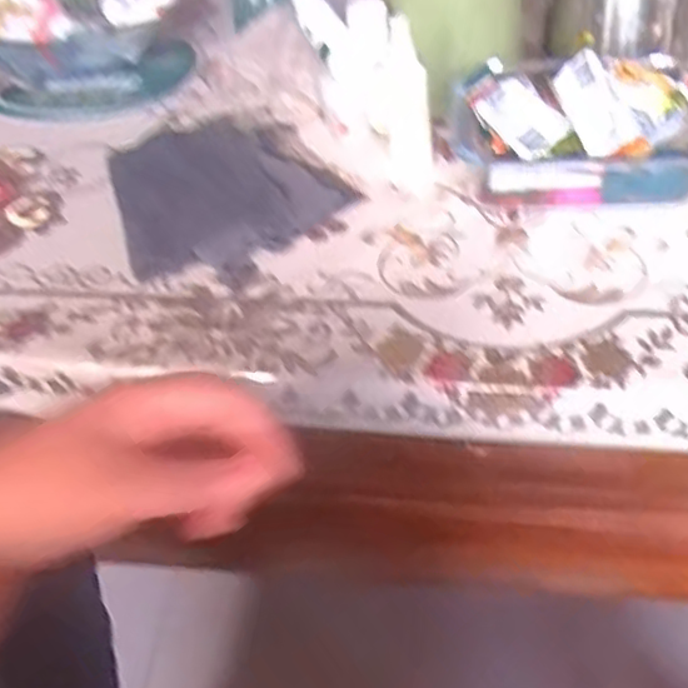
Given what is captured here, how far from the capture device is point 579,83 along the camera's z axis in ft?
1.883

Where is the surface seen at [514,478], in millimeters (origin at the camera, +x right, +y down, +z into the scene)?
(140, 108, 615)

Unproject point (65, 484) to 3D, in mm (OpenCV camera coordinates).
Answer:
(-107, 54, 317)

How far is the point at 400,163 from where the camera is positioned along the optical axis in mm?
683

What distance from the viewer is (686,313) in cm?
51.8

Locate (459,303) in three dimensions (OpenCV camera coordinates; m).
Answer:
(0.087, -0.031, 0.562)

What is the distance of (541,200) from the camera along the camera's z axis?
1.983 feet

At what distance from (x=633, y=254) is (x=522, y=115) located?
147 millimetres

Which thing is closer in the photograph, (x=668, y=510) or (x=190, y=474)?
(x=190, y=474)

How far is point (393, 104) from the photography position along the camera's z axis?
0.643m

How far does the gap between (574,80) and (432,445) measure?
0.310 meters

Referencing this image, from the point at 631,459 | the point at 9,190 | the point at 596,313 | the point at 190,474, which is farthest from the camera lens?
the point at 9,190

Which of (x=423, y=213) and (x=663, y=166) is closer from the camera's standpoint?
(x=663, y=166)

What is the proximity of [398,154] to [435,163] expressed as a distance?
37 mm

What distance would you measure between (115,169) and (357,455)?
1.170ft

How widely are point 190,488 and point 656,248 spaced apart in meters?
0.409

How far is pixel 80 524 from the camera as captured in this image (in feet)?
1.053

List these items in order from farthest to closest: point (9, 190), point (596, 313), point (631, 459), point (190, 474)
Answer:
point (9, 190) → point (631, 459) → point (596, 313) → point (190, 474)

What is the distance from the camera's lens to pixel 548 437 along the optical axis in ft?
1.704

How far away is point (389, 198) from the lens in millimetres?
659

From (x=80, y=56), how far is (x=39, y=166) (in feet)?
0.487

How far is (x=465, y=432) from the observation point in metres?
0.533

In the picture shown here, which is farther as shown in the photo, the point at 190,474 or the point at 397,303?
the point at 397,303
